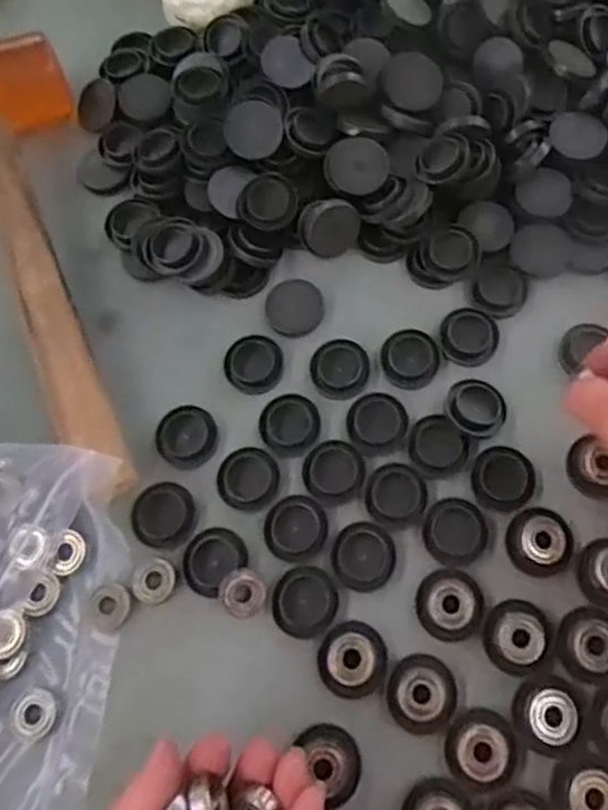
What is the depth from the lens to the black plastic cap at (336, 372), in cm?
41.1
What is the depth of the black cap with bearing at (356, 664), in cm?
34.8
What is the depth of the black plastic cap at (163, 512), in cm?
38.0
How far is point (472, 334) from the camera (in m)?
0.412
